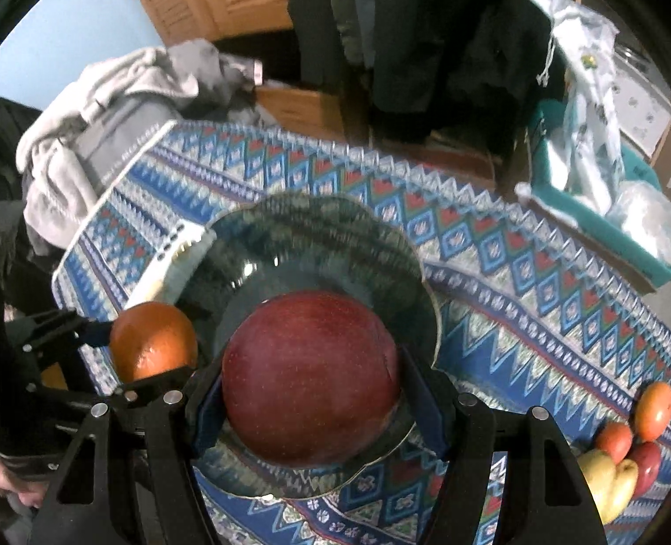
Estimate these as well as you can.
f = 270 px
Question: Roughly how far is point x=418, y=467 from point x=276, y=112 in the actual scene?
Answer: 35.9 inches.

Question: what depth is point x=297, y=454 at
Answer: 2.8 inches.

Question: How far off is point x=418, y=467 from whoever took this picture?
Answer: 5.7 inches.

